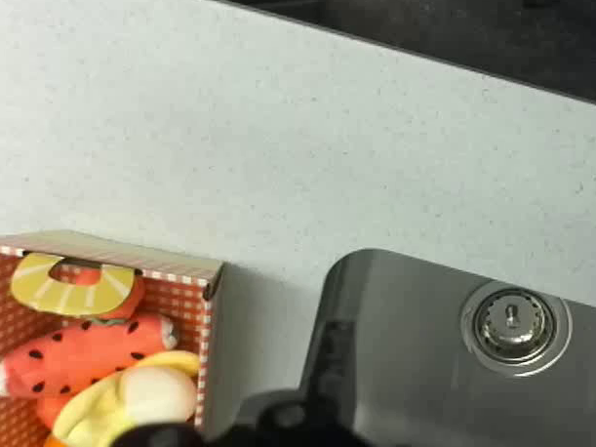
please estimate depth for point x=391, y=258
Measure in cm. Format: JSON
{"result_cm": 71.8}
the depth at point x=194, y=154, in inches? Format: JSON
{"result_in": 22.9}
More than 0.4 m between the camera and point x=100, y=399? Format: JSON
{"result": true}
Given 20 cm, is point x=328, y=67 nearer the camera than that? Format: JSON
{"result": false}
